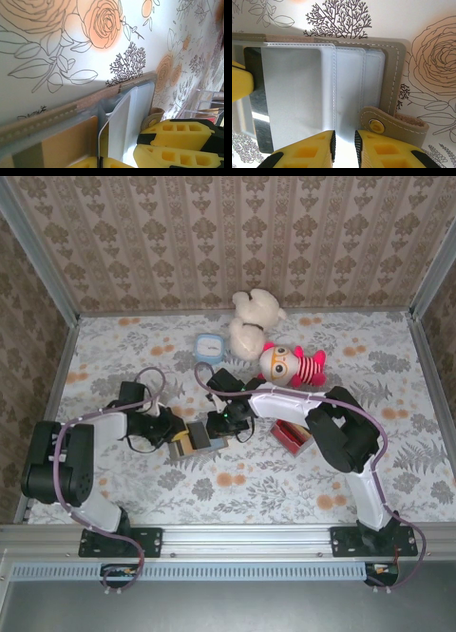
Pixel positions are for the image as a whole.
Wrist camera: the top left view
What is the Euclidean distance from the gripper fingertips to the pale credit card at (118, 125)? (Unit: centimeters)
Around 3.8 cm, I'd say.

